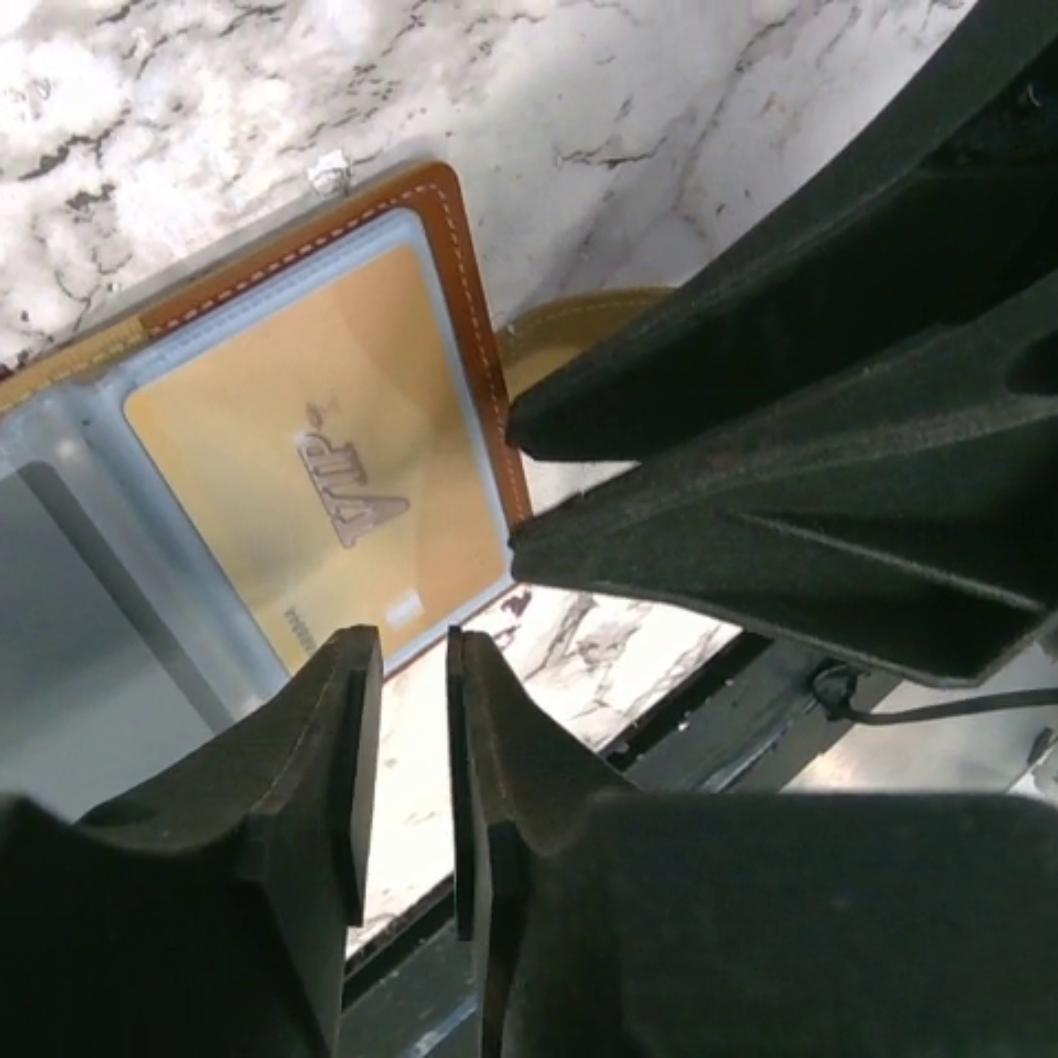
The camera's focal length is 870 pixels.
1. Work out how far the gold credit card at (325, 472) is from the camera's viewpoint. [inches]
About 6.1 inches from the camera.
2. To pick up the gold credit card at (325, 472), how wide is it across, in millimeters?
About 56 millimeters, judging by the image.
